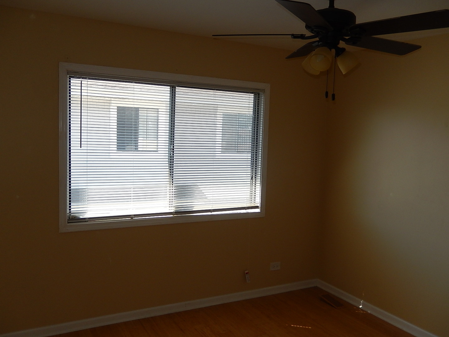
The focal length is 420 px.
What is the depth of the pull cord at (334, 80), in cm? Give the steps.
Opposite edges: (334, 56), (333, 100)
Physical size: about 21.0 cm
Size in pixels = sqrt((334 - 333)^2 + (100 - 56)^2) = 44 px
Distance = focal length * physical size / size in pixels = 420 * 21.0 / 44 = 200.5 cm
